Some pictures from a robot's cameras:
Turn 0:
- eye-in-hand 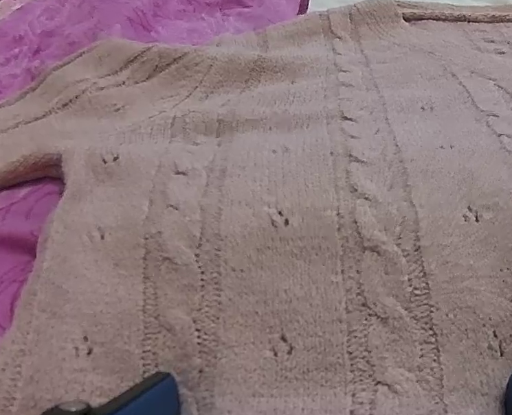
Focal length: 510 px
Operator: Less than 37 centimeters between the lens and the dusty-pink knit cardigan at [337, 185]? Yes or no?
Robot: yes
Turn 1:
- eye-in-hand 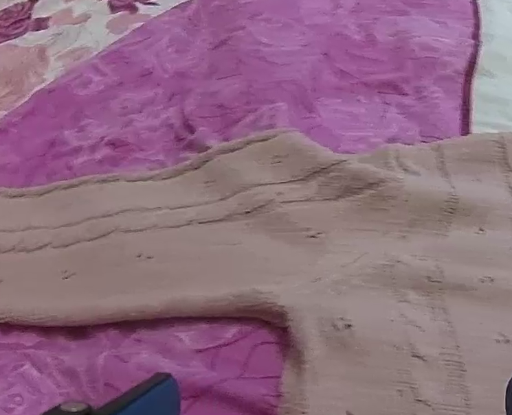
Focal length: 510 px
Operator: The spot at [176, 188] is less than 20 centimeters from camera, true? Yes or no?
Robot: no
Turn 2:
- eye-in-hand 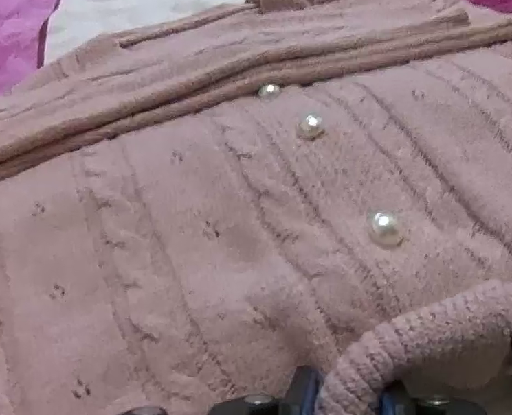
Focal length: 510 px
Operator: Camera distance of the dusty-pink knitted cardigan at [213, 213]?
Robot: The dusty-pink knitted cardigan at [213, 213] sits about 20.4 centimeters away.
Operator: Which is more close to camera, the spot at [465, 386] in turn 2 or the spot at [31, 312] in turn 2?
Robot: Closer: the spot at [465, 386] in turn 2
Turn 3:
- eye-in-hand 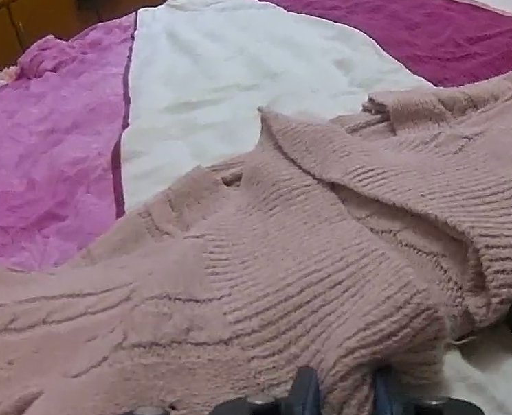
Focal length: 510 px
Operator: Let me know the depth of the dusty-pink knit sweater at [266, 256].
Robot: Somewhere near 21.1 centimeters.
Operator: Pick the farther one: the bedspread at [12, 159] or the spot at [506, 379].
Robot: The bedspread at [12, 159] is the farther one.
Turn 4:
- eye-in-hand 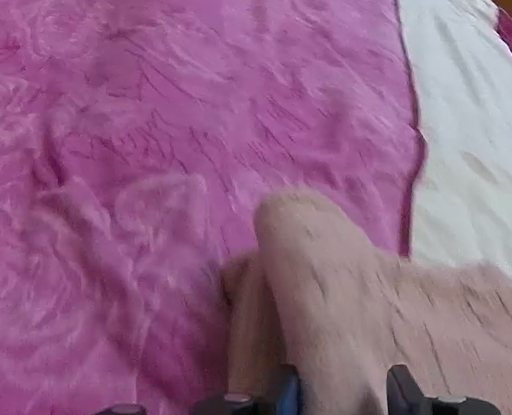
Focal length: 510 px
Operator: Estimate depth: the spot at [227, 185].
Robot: I'd estimate 28.9 centimeters.
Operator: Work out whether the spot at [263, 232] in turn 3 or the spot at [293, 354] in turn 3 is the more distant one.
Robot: The spot at [263, 232] in turn 3 is further away.
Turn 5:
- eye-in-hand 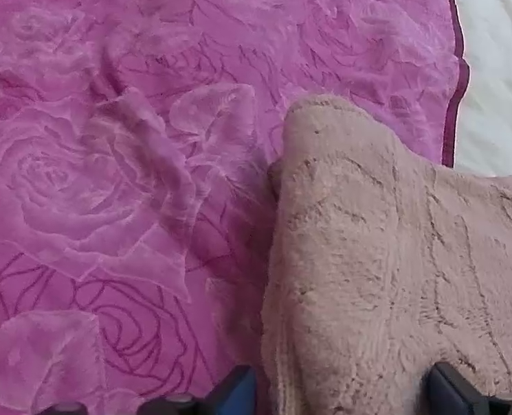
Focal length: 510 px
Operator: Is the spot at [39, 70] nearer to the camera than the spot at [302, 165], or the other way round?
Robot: The spot at [302, 165] is in front.
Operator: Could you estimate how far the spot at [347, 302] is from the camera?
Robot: The depth is 15.0 centimeters.
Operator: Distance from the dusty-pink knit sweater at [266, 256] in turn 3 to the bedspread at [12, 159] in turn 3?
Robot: It comes to 47.7 centimeters.
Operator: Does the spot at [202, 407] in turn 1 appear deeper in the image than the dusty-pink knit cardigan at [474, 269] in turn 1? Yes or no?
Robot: no
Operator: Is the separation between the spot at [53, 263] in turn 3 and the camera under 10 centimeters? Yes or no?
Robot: no
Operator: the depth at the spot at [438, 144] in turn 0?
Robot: Somewhere near 21.3 centimeters.
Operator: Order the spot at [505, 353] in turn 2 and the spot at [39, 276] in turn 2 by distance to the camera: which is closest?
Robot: The spot at [505, 353] in turn 2 is nearer.
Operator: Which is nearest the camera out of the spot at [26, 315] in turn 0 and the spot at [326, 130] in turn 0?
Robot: The spot at [26, 315] in turn 0, I think.
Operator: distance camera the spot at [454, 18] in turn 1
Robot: I'd say 53.9 centimeters.
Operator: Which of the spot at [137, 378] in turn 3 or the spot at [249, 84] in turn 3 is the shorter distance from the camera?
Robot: The spot at [137, 378] in turn 3 is closest.
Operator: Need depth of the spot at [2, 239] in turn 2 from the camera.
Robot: I'd estimate 21.0 centimeters.
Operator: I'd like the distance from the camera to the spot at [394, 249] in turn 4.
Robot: That's 32.7 centimeters.
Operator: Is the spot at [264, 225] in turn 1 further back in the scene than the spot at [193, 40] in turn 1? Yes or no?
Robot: no
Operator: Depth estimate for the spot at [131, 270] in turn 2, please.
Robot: Close to 18.7 centimeters.
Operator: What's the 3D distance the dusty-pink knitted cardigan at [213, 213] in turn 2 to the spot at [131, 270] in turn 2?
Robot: It's about 4.0 centimeters.
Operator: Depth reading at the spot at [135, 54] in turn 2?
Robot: That's 39.1 centimeters.
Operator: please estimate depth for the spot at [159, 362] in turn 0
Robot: Looks like 15.0 centimeters.
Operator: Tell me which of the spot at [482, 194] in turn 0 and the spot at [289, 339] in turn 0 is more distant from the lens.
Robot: I'd go with the spot at [482, 194] in turn 0.
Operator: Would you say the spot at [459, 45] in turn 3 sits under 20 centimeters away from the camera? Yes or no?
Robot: no
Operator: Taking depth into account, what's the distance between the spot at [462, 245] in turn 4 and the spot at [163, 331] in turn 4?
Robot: approx 24.4 centimeters
